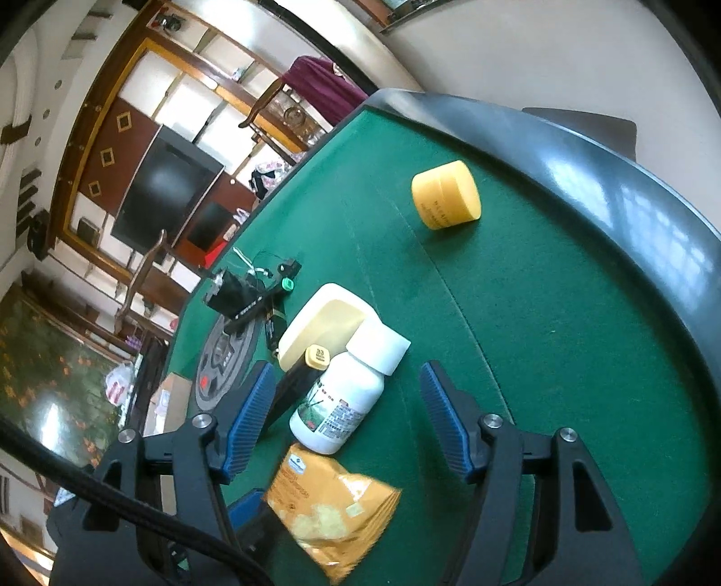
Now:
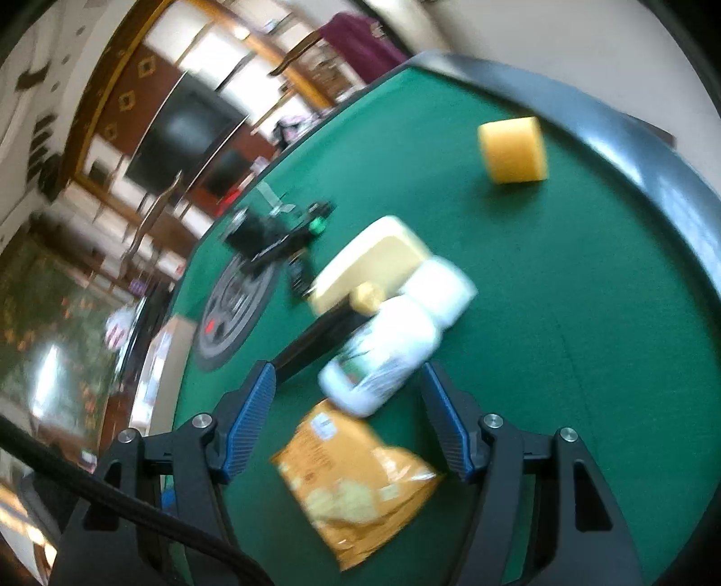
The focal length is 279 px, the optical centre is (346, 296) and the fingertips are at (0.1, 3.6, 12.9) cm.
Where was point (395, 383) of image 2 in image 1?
[347, 426]
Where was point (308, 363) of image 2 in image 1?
[282, 412]
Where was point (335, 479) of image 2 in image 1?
[311, 505]
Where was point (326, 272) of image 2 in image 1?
[287, 334]
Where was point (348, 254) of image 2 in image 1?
[302, 317]
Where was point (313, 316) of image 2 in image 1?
[282, 372]
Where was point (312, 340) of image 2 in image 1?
[283, 392]
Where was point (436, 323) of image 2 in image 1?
[376, 373]
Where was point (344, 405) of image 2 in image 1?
[309, 446]
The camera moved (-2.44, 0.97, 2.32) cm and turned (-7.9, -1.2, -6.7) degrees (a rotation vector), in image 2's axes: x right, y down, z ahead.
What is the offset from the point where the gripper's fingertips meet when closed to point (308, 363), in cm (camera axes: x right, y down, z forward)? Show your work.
Match in image 1: (282, 412)
Lens distortion: too large to triangulate
Depth by eye ≈ 15.2 cm
Right of the camera = (x − centre x) × depth / focal length = (308 − 346) × 15.2 / 279 = -2.1 cm
Down from the camera = (y − centre y) × depth / focal length = (363 − 296) × 15.2 / 279 = 3.7 cm
From the fingertips = (right, down, depth) − fingertips = (-2.1, 3.7, 15.2) − (0.1, 3.6, 12.9) = (-2.2, 0.1, 2.3) cm
Between the fingers? no
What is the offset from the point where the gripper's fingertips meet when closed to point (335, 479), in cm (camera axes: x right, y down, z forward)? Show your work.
Match in image 1: (311, 505)
Lens distortion: too large to triangulate
Depth by eye ≈ 9.7 cm
Right of the camera ≈ -0.4 cm
Down from the camera ≈ 7.5 cm
From the fingertips = (right, down, depth) − fingertips = (-0.4, 7.5, 9.7) − (0.1, 3.6, 12.9) = (-0.5, 3.9, -3.2) cm
Between the fingers? no
